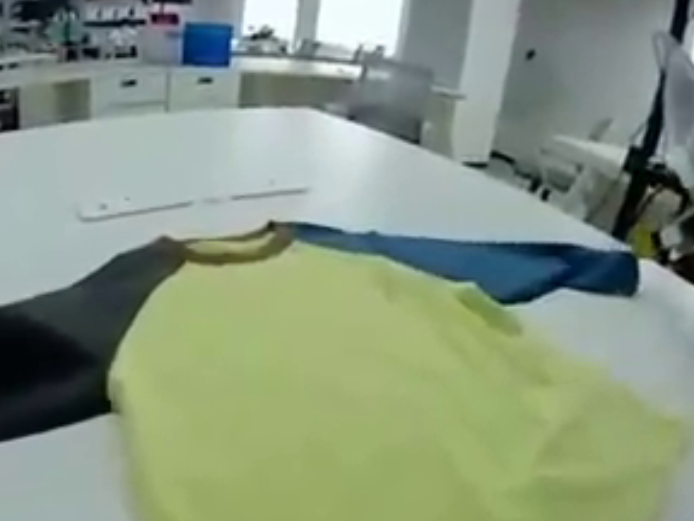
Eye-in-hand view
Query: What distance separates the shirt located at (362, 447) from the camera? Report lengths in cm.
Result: Approximately 27.0 centimetres
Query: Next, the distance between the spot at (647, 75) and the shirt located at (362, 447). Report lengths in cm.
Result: Approximately 524.8 centimetres
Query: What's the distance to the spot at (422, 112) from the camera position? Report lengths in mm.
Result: Approximately 2890 millimetres
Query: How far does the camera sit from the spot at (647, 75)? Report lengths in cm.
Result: Approximately 412.8 centimetres
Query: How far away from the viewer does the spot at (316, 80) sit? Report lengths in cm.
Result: Approximately 320.0 centimetres
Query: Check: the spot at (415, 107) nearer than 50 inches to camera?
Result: No
